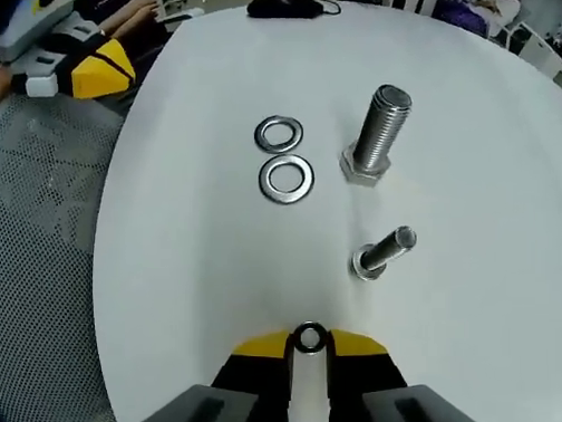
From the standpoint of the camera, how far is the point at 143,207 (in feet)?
0.519

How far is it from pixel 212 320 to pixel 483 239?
0.201 meters

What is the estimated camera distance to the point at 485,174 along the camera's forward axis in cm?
14.9

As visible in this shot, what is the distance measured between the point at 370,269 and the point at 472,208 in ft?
0.352

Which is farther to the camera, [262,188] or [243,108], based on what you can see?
[243,108]

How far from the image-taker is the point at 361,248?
131 mm

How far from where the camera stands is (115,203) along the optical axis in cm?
16.2

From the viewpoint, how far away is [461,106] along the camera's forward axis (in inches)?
7.06

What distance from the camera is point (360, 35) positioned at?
23.1 cm

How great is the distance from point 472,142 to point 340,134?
0.135 metres

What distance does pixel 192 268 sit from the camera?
13.9 centimetres

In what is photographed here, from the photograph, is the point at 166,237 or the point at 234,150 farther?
the point at 234,150

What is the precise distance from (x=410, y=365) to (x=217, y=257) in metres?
0.140

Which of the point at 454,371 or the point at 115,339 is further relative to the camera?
the point at 115,339

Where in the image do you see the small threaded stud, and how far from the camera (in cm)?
[380,253], 9.6 cm

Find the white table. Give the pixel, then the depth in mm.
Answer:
[196, 253], 142 mm

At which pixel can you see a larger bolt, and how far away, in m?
[376, 134], 0.111 m

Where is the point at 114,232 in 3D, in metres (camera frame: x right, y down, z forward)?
(-0.134, 0.014, 0.153)

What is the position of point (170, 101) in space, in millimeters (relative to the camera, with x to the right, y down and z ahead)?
(-113, -112, 200)

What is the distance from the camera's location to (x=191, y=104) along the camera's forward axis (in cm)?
19.3
